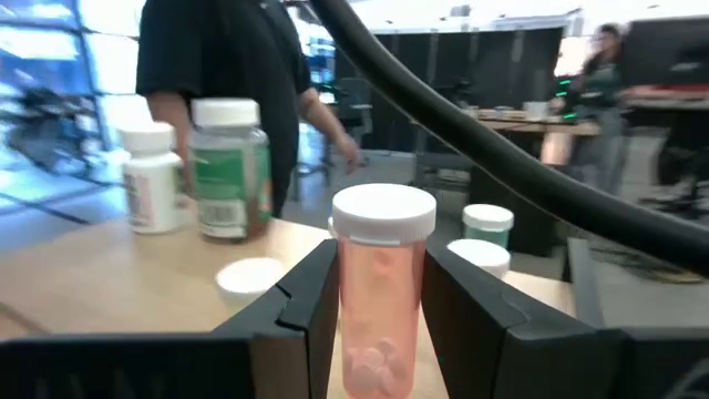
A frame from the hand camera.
**Question:** The white-capped bottle at pixel x=153, y=181 length, in mm? Just the number.
**Answer:** 96

**Question:** Tell me how wide the white cap at pixel x=382, y=212 is. Answer in mm. Just the number.
**Answer:** 26

**Question:** How far off is the white cap at pixel x=382, y=212 from the white-capped bottle at pixel x=153, y=181, in mm? Just the number.
**Answer:** 279

**Question:** Which is the closer of the two, the white cap at pixel x=382, y=212 or the white-capped bottle at pixel x=153, y=181?
**Answer:** white cap

